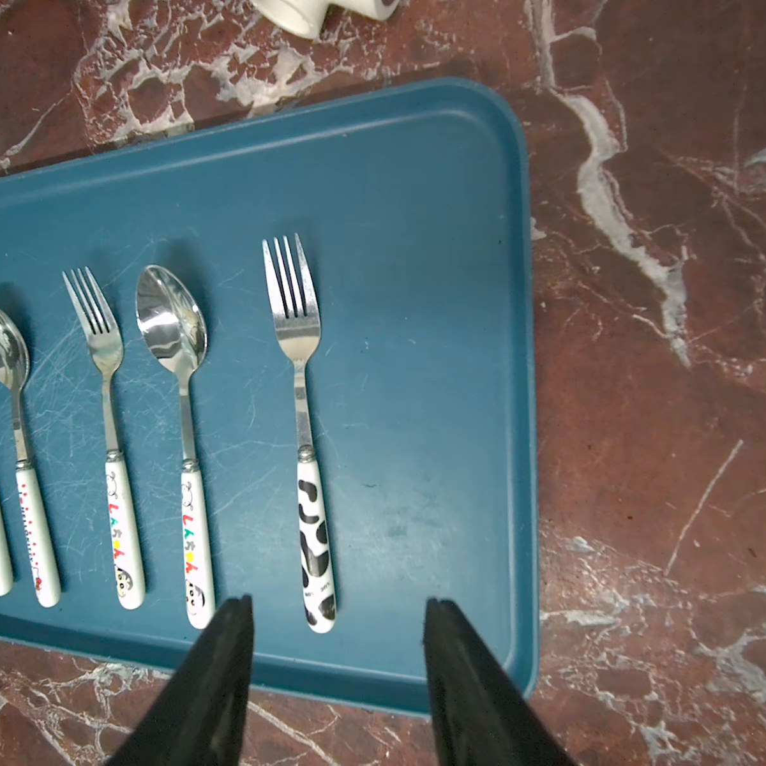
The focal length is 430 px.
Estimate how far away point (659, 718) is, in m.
0.190
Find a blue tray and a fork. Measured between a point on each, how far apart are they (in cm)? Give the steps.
Blue tray: pixel (393, 173), depth ≈ 19.4 cm
Fork: pixel (291, 288), depth ≈ 21.1 cm
Difference across the image ≈ 6.6 cm
Depth difference = 21.1 − 19.4 = 1.7 cm
Distance = √(difference across the image² + depth difference²) = √(6.6² + 1.7²) = 6.8 cm
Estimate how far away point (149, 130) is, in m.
0.232
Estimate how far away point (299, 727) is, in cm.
24.5
